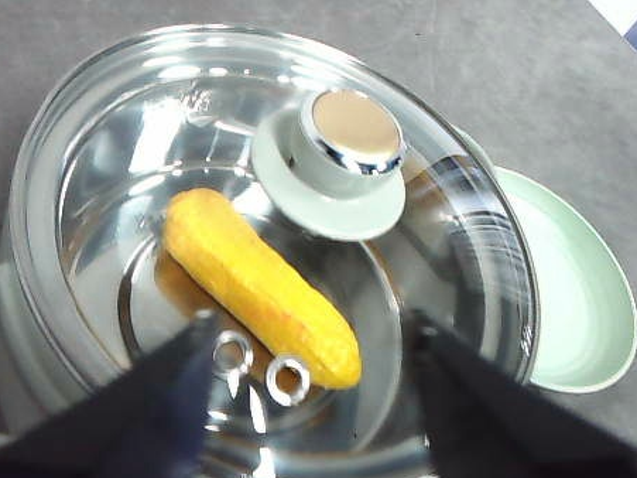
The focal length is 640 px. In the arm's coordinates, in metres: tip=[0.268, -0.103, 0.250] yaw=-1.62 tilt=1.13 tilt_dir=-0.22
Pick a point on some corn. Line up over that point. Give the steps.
Corn: pixel (262, 284)
Spot straight below the gripper: below the picture
Error right in the picture ~ 0.027 m
Error up in the picture ~ 0.120 m
Picture right, in the arm's axes = (cos(yaw), sin(yaw)) = (cos(-1.62), sin(-1.62)) = (-0.049, -0.999)
Picture up, in the arm's axes = (-sin(yaw), cos(yaw)) = (0.999, -0.049)
Move = error right * picture right + error up * picture up = 0.027 * (-0.049, -0.999) + 0.120 * (0.999, -0.049) = (0.119, -0.033) m
Target = tip + move = (0.268, -0.103) + (0.119, -0.033) = (0.387, -0.136) m
Distance to move = sqrt(0.119**2 + (-0.033)**2) = 0.123 m
Lined up before moving (within 0.02 m)? 0.123 >= 0.02, so no
